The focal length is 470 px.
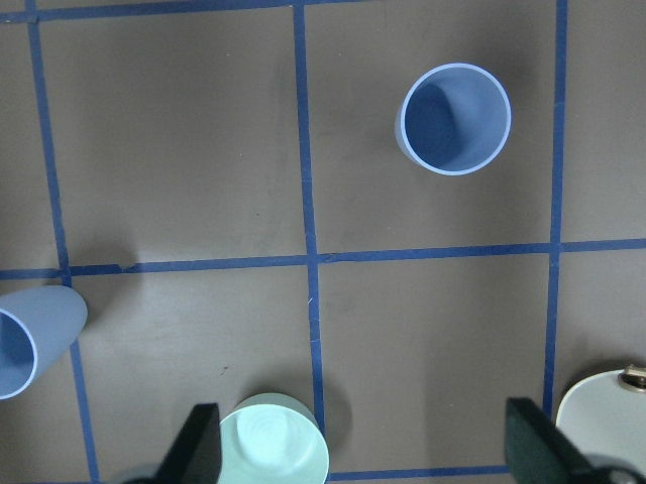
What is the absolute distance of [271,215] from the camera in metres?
0.450

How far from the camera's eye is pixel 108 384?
48.4cm

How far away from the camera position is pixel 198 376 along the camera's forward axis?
1.579 ft

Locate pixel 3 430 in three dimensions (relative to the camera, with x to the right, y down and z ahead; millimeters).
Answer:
(-342, 200, 494)

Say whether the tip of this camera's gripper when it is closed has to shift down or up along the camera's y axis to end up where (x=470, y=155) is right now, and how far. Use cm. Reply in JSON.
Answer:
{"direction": "up", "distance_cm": 12.7}

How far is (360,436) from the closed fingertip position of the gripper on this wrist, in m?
0.363

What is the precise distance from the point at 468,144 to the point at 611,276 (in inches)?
8.20

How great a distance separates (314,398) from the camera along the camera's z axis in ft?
1.590

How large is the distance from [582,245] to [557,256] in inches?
1.02

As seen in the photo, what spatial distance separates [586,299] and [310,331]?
27.5cm

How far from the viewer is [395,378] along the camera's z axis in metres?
0.480

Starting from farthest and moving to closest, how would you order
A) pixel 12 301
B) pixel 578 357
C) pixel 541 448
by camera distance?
pixel 578 357 → pixel 12 301 → pixel 541 448

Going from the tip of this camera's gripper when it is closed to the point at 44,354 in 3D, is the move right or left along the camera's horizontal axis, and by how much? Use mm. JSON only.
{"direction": "left", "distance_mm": 239}

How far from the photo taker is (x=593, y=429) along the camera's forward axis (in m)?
0.481

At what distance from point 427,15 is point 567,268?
0.897ft

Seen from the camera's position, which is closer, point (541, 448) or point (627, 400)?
point (541, 448)

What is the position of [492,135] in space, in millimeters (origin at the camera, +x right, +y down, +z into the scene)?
(126, -80, 354)

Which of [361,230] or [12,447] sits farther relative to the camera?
[12,447]

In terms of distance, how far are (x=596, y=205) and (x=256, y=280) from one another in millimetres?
334

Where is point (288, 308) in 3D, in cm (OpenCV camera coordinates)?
(-3.7, 6.6, 46.7)

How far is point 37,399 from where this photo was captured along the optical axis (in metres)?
0.488

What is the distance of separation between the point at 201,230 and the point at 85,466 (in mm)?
291

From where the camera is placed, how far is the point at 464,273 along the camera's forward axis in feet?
1.507

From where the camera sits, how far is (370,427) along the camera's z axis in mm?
490

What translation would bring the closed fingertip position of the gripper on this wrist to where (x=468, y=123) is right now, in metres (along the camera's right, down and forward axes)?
(0.109, -0.158, 0.236)

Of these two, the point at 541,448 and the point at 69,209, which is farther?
the point at 69,209

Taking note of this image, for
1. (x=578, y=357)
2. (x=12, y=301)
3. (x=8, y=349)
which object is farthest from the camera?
(x=578, y=357)
